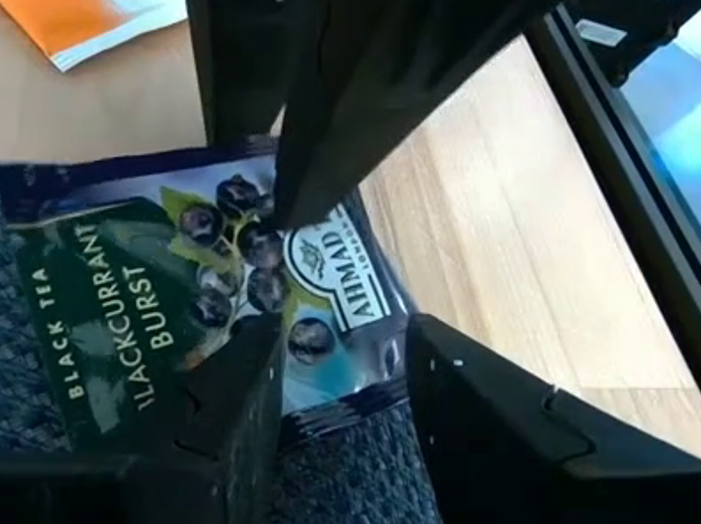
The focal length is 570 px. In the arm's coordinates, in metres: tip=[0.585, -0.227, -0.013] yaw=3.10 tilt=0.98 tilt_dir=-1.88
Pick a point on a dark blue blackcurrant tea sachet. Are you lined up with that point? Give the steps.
Dark blue blackcurrant tea sachet: at (182, 299)
Spot straight below the gripper: (312, 354)
Gap right in the image ≈ -0.026 m
Gap up in the image ≈ 0.010 m
Image right, in the arm's axes = (cos(yaw), sin(yaw)) = (cos(3.10), sin(3.10)) = (-0.999, 0.042)
Image up, in the arm's axes = (-sin(yaw), cos(yaw)) = (-0.042, -0.999)
Move = gap right × image right + gap up × image up = -0.026 × (-0.999, 0.042) + 0.010 × (-0.042, -0.999) = (0.026, -0.011) m
New position = tip + move = (0.585, -0.227) + (0.026, -0.011) = (0.611, -0.238) m
Distance to move = √(0.026² + (-0.011)²) = 0.028 m
Lined up (within 0.02 m)? 0.028 ≥ 0.02, so no
